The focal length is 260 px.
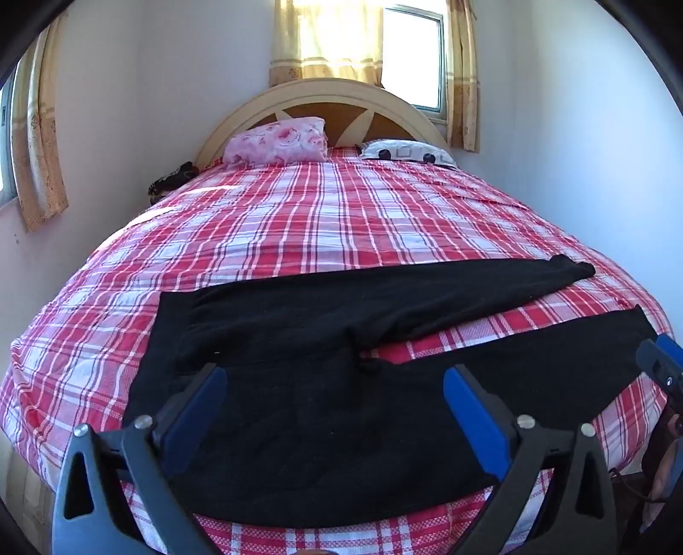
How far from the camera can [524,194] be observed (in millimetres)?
1605

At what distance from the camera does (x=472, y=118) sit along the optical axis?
148.7 centimetres

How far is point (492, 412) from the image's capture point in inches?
2.89

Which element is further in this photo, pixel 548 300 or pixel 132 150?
pixel 132 150

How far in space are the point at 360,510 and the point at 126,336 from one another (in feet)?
1.138

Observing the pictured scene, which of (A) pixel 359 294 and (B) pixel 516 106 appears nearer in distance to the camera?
(A) pixel 359 294

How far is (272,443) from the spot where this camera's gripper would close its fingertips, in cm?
12.5

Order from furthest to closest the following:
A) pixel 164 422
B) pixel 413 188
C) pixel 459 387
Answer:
1. pixel 413 188
2. pixel 459 387
3. pixel 164 422

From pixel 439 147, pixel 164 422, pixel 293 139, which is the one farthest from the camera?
pixel 439 147

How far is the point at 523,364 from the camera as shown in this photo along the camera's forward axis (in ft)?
0.789

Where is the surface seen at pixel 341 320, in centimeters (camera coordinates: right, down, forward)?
(0.9, 3.1, 30.2)

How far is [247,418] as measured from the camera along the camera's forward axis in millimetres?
213

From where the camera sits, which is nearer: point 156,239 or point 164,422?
point 164,422

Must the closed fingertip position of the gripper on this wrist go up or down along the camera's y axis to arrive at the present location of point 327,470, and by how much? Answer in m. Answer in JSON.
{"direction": "down", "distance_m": 0.107}

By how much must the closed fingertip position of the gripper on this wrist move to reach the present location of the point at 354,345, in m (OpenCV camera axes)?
(0.024, 0.021, 0.147)

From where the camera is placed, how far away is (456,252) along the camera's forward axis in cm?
46.0

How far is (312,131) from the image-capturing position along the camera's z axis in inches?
49.78

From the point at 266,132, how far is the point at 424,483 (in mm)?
1590

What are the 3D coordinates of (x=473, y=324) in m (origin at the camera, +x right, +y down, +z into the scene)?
(0.173, 0.038, 0.291)

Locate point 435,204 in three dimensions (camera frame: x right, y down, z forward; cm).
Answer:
(30.6, -26.5, 71.2)

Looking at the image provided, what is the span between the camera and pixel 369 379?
0.247m

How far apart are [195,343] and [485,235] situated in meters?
0.624

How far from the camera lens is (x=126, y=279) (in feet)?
1.240

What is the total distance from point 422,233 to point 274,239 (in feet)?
1.004

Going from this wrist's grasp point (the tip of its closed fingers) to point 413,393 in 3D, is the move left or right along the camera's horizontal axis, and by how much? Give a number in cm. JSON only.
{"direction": "right", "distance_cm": 7.7}

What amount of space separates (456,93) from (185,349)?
2.229 m

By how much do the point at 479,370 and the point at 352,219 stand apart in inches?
17.00
